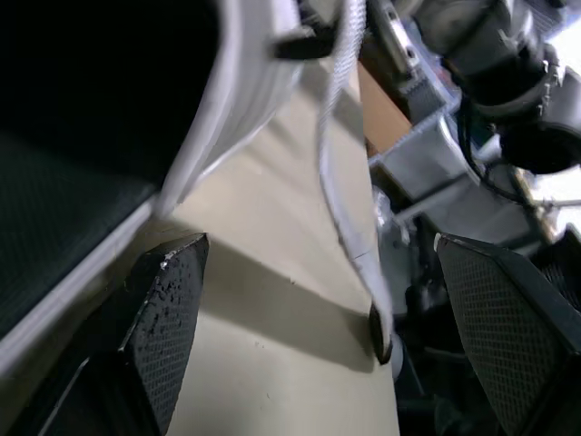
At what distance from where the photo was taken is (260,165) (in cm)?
16.6

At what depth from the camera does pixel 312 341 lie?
13.1 cm

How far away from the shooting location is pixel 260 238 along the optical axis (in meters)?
0.139

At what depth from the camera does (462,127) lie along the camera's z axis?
31.9 centimetres

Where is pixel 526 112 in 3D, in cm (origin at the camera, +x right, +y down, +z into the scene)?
(18.1, -8.2, 27.3)

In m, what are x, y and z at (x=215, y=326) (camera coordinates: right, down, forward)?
(-0.022, 0.031, 0.103)

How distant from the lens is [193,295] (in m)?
0.085

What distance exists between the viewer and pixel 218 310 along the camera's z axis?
10.7 centimetres

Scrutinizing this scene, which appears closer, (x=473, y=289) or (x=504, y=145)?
(x=473, y=289)

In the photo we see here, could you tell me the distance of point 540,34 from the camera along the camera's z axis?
24.6 cm

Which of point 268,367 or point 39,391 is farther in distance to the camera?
point 268,367

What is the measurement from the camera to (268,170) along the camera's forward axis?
17.0cm

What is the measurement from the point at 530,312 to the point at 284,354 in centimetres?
7.6

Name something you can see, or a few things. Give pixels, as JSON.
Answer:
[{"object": "sandal", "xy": [91, 108]}, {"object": "small black buckle", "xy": [299, 42]}, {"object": "loose white strap", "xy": [360, 259]}, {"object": "pale table", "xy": [272, 227]}]

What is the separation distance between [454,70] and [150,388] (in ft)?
0.927

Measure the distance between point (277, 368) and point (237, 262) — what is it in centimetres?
3.6
